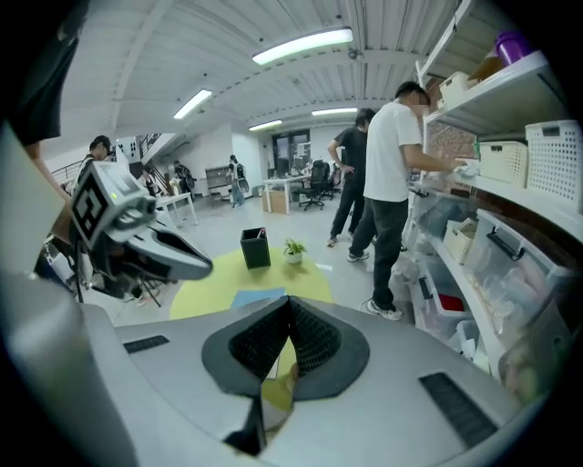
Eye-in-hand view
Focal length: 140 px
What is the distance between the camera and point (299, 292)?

0.387 meters

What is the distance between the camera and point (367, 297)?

1.037 meters

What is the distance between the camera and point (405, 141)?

0.516 meters

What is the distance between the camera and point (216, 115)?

3.041 meters

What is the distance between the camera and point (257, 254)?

0.464 meters

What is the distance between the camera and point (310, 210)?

3.304 meters

